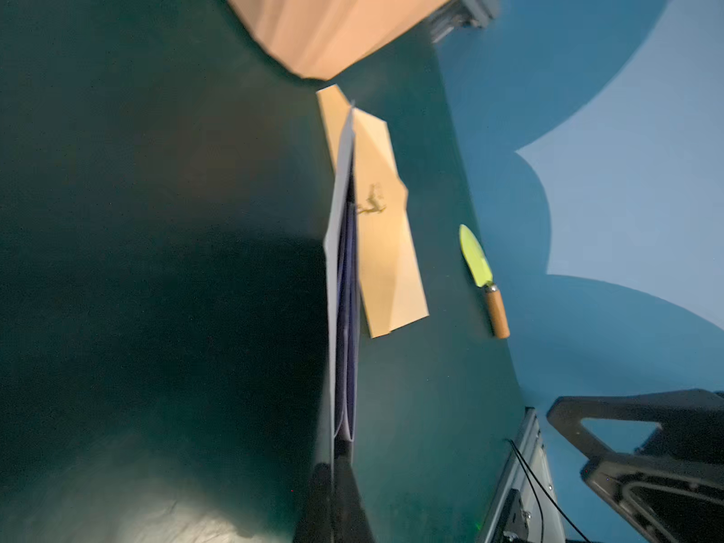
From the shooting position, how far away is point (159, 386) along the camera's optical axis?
13.3 centimetres

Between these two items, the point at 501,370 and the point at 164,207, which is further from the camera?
the point at 501,370

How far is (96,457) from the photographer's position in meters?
0.110

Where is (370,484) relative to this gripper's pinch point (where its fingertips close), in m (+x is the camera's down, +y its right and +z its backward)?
(0.100, 0.016, -0.139)

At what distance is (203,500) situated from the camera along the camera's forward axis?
138mm

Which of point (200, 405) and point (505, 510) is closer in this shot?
point (200, 405)

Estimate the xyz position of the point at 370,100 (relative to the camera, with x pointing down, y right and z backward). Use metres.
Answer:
(-0.169, 0.007, -0.335)

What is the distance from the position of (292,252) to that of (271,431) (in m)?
0.109

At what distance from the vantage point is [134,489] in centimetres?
11.8

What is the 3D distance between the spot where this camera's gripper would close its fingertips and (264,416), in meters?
0.097

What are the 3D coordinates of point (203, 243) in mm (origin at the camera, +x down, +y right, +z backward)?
(-14, -89, -162)

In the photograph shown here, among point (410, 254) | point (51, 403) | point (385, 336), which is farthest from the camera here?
point (410, 254)

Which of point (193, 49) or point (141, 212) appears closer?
point (141, 212)

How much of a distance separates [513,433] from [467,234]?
30.6 cm

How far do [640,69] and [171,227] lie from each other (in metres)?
0.622

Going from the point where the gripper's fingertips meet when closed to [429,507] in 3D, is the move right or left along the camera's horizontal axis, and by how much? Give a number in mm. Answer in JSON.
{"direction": "right", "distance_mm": 72}

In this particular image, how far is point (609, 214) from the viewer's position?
50.8 cm

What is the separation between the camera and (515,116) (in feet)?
1.821

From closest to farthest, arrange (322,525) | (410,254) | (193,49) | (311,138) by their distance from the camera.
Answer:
(322,525), (193,49), (311,138), (410,254)

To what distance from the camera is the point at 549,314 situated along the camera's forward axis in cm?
56.6

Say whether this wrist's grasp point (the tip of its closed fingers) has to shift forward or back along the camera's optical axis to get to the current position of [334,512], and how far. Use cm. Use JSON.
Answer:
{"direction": "back", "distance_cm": 2.4}

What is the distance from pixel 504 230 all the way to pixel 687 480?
47.0 centimetres

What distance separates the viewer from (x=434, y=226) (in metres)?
0.403

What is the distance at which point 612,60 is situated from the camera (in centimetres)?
48.8

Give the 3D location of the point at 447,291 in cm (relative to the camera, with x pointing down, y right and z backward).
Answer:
(2.5, 10.6, -39.8)

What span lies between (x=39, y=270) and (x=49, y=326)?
2.1cm

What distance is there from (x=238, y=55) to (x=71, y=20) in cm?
9.3
